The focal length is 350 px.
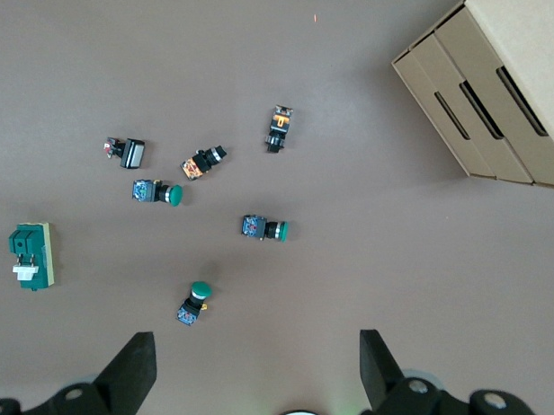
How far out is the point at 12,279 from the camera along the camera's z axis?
66.7 centimetres

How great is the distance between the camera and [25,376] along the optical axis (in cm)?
70.1

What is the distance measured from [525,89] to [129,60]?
0.575m

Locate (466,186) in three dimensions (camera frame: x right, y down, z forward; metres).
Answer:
(0.337, -0.038, 0.612)

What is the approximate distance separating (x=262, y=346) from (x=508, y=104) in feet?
1.849

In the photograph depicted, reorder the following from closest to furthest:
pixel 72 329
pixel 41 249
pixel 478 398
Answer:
pixel 478 398 → pixel 41 249 → pixel 72 329

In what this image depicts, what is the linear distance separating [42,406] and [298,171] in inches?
21.16

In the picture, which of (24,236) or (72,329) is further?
(72,329)

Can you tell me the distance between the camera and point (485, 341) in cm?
66.0

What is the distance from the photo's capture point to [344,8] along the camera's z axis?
57.0 cm

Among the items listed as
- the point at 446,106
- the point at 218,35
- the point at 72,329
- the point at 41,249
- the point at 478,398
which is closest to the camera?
the point at 478,398

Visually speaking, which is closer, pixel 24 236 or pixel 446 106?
pixel 446 106

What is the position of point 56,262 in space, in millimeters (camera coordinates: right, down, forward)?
(-419, 105, 659)

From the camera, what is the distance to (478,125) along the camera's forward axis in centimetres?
46.3

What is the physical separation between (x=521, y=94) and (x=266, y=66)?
1.243 feet

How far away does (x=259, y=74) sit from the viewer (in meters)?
0.592

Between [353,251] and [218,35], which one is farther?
[353,251]

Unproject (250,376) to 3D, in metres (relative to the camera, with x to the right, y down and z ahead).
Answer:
(-0.053, 0.337, 0.687)

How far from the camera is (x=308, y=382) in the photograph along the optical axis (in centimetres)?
68.6

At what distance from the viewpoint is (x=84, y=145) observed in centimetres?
62.0

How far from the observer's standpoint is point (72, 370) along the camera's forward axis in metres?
0.696

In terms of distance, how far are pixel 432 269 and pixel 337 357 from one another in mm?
247

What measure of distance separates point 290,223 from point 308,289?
0.133m
